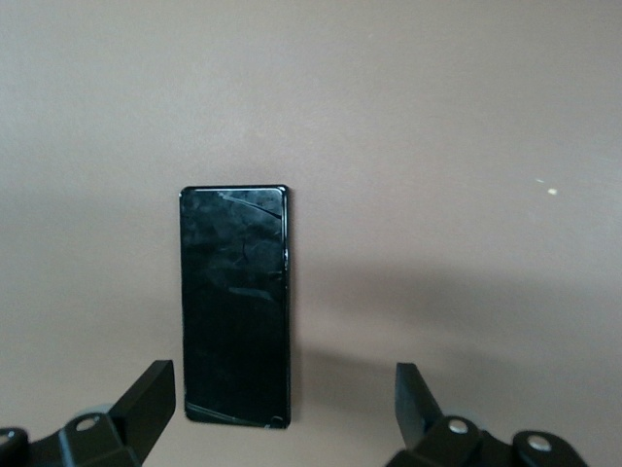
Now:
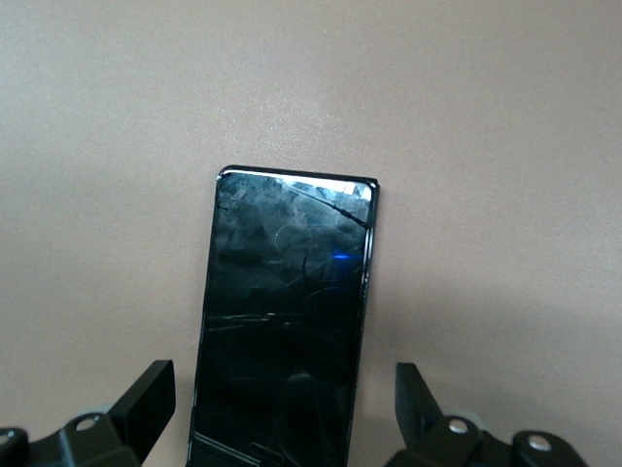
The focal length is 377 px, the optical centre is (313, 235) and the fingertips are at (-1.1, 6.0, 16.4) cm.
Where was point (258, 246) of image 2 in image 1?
[211, 239]
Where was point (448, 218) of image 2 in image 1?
[355, 206]
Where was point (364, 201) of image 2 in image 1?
[278, 201]
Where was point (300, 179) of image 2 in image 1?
[234, 190]
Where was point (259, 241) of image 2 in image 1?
[211, 236]
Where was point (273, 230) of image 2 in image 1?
[220, 227]
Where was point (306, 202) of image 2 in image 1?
[240, 206]
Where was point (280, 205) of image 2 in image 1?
[222, 210]
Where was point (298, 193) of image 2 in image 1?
[234, 200]
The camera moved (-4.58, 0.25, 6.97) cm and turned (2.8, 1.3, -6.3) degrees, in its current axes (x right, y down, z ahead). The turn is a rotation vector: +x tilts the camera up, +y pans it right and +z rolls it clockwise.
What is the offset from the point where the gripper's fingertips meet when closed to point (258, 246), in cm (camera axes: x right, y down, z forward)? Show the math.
In image 1: (211, 239)
Lens distortion: small
Corrected for the turn = (211, 239) rotated by (-2.8, -1.3, 6.3) degrees = (201, 246)
Parallax in x = 201 − 258 = -57 px
Pixels from centre = 201 − 313 = -112 px
Depth = (focal length × move right − pixels from centre × move ahead) ÷ parallax = (377 × (-4.58) − (-112) × 6.97) ÷ (-57) = (-1726.66 − (-780.64)) ÷ (-57) = -946.02 ÷ (-57) = 16.6 cm
Right of the camera = (x − centre x) × depth ÷ focal length = (258 − 313) × 16.6 ÷ 377 = -2.4 cm
Down from the camera = (y − centre y) × depth ÷ focal length = (246 − 235) × 16.6 ÷ 377 = 0.5 cm
From the fingertips = (right, down, depth) − fingertips = (-2.4, 0.5, 16.6) − (-1.1, 6.0, 16.4) = (-1.3, -5.5, 0.2) cm
Between the fingers? no
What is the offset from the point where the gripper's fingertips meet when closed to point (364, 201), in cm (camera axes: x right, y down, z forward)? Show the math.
In image 1: (278, 201)
Lens distortion: small
Corrected for the turn = (278, 201) rotated by (-2.8, -1.3, 6.3) degrees = (272, 215)
Parallax in x = 272 − 364 = -92 px
Pixels from centre = 272 − 313 = -41 px
Depth = (focal length × move right − pixels from centre × move ahead) ÷ parallax = (377 × (-4.58) − (-41) × 6.97) ÷ (-92) = (-1726.66 − (-285.77)) ÷ (-92) = -1440.89 ÷ (-92) = 15.7 cm
Right of the camera = (x − centre x) × depth ÷ focal length = (364 − 313) × 15.7 ÷ 377 = 2.1 cm
Down from the camera = (y − centre y) × depth ÷ focal length = (201 − 235) × 15.7 ÷ 377 = -1.4 cm
From the fingertips = (right, down, depth) − fingertips = (2.1, -1.4, 15.7) − (-1.1, 6.0, 16.4) = (3.2, -7.4, -0.7) cm
Between the fingers? no
